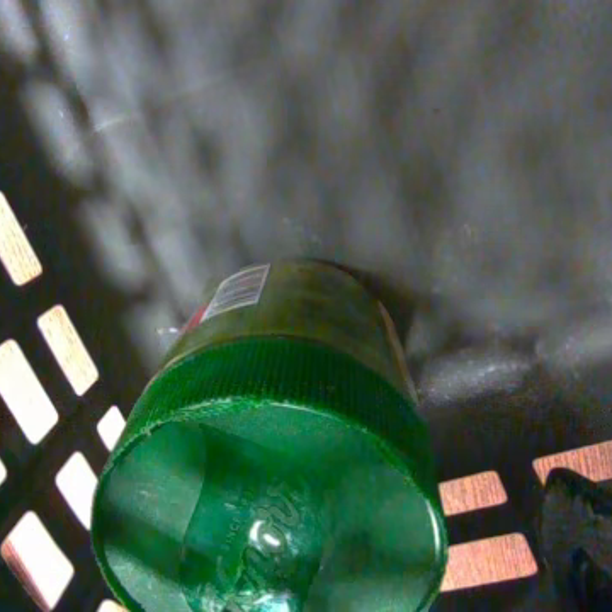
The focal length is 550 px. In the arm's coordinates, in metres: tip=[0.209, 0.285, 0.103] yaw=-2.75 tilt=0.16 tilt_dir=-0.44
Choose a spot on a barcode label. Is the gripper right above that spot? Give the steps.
Barcode label: at (238, 294)
Going straight down, the gripper lands at: (264, 496)
Offset right in the image ≈ -0.012 m
Offset up in the image ≈ 0.020 m
Image right, in the arm's axes = (cos(yaw), sin(yaw)) = (cos(-2.75), sin(-2.75)) = (-0.924, -0.382)
Image up, in the arm's axes = (-sin(yaw), cos(yaw)) = (0.382, -0.924)
Move = offset right · image right + offset up · image up = -0.012 · (-0.924, -0.382) + 0.020 · (0.382, -0.924) = (0.019, -0.014) m
Target = tip + move = (0.209, 0.285) + (0.019, -0.014) = (0.228, 0.271) m
Length of the move = √(0.019² + (-0.014)²) = 0.024 m
Lined up (within 0.02 m)? 0.024 ≥ 0.02, so no
